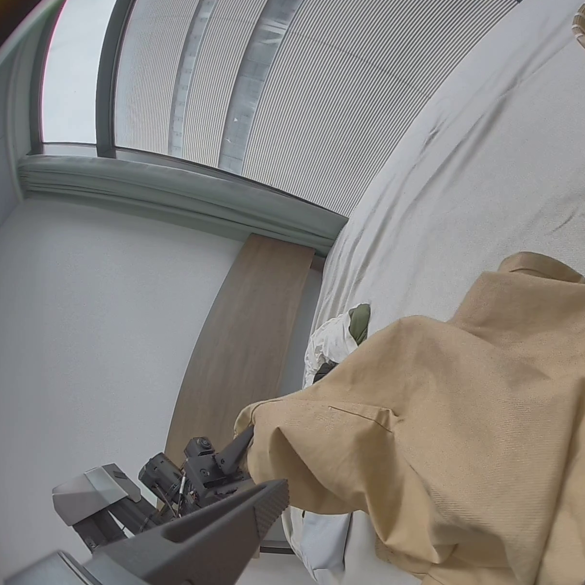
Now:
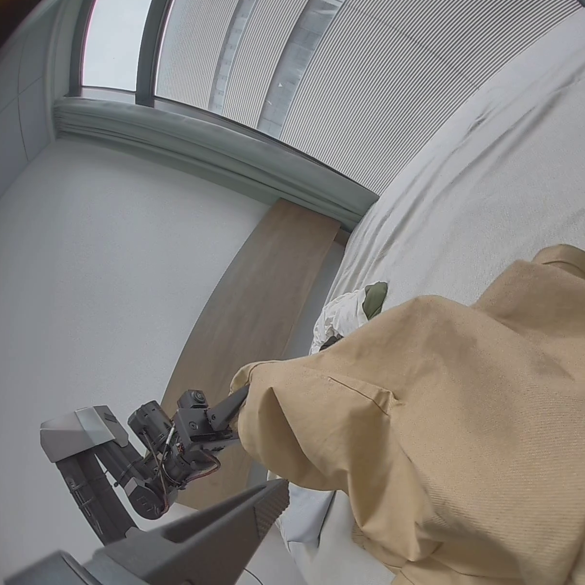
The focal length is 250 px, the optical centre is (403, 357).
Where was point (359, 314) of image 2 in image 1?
[347, 338]
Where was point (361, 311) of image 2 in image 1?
[348, 334]
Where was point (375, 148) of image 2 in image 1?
[337, 172]
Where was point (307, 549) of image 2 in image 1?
[333, 574]
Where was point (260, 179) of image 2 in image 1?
[229, 218]
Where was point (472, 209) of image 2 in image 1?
[438, 223]
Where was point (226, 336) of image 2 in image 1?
[218, 378]
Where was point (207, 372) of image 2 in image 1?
[205, 416]
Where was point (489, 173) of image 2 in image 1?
[449, 185]
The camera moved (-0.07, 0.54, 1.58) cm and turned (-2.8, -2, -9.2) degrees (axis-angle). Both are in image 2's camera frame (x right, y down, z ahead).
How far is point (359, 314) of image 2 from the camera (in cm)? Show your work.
Match in image 1: (347, 338)
Lens distortion: small
Corrected for the turn = (347, 338) rotated by (2.8, 2, 9.2) degrees = (360, 318)
Parallax in y = 318 - 314 = 4 px, too small to triangulate
Depth ~ 49.4 cm
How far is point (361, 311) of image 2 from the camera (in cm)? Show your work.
Match in image 1: (348, 334)
Lens distortion: small
Corrected for the turn = (348, 334) rotated by (2.8, 2, 9.2) degrees = (362, 314)
Parallax in y = 314 - 311 = 3 px, too small to triangulate
Depth ~ 49.4 cm
